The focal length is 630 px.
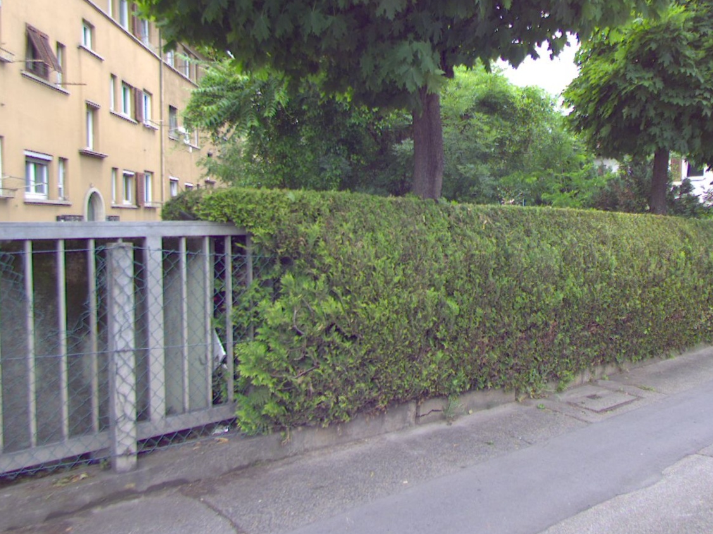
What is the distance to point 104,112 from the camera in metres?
20.0

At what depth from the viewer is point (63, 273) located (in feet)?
10.2

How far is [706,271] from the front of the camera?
7.24m

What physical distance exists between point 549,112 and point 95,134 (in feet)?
45.5

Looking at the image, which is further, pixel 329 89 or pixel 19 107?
pixel 19 107

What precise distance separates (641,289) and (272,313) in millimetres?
4302

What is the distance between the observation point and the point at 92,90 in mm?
18948

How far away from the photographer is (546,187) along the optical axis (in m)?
12.7

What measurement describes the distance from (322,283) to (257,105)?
1036 centimetres

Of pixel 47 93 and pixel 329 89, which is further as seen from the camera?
pixel 47 93

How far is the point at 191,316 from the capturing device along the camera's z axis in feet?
12.0

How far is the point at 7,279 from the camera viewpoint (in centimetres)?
304

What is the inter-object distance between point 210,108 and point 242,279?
8.37 metres

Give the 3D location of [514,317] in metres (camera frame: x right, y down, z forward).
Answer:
(1.27, 0.39, 4.97)

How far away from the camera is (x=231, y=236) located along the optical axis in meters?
3.64

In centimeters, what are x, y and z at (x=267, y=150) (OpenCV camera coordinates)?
(-192, -245, 1367)

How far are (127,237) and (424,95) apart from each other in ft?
7.84

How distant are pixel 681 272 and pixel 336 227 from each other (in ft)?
15.5

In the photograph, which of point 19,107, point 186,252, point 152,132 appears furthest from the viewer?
point 152,132

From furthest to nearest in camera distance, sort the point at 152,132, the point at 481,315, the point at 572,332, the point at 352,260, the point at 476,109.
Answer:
the point at 152,132, the point at 476,109, the point at 572,332, the point at 481,315, the point at 352,260

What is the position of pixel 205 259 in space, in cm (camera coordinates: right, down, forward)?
(-98, -5, 418)

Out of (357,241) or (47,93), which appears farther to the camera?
(47,93)

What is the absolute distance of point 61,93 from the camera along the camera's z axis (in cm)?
1707
